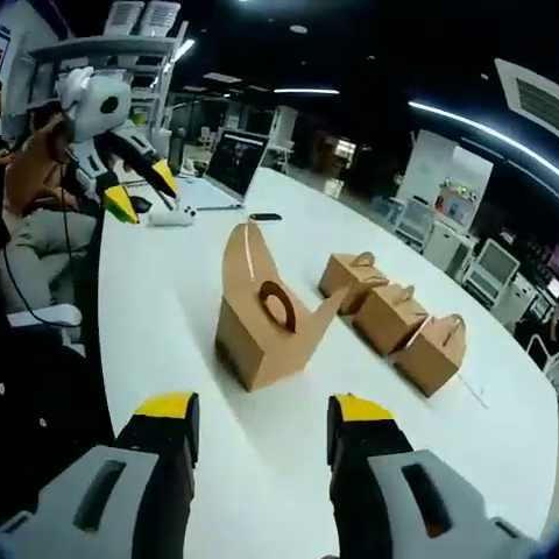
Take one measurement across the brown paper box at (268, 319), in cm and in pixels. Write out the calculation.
True size ≈ 13.9 cm
Edges: (223, 286), (312, 352)
Size in pixels = √((312 − 223)² + (352 − 286)²) = 111 px
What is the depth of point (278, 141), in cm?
513.3
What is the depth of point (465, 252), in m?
2.424
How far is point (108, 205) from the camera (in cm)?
21.3
